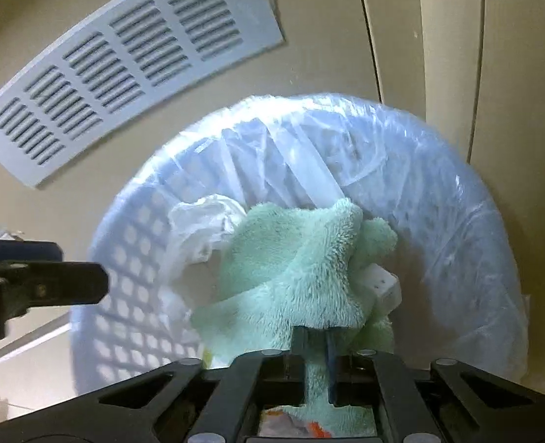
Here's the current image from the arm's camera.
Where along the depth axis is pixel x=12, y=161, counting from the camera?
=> approx. 23.6 cm
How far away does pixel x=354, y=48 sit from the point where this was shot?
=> approx. 24.5 cm
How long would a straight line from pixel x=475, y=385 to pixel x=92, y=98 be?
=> approx. 26.0 cm
